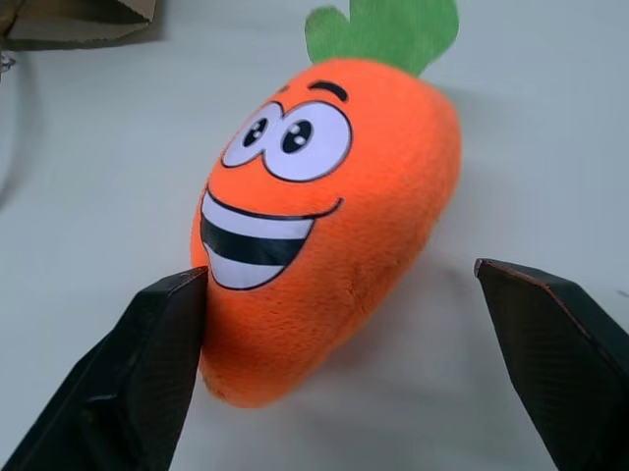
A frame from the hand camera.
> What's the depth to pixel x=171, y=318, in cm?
7.2 centimetres.
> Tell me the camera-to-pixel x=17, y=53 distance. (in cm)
18.1 centimetres.
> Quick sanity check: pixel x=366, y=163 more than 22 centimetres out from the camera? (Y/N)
N.
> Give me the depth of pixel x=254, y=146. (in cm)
9.8 centimetres.
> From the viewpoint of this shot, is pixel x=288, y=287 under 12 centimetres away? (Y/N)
Y.
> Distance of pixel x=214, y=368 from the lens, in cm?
9.1 centimetres.
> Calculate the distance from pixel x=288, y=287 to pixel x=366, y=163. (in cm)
3.2 centimetres.
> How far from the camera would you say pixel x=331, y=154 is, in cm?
9.0 centimetres.
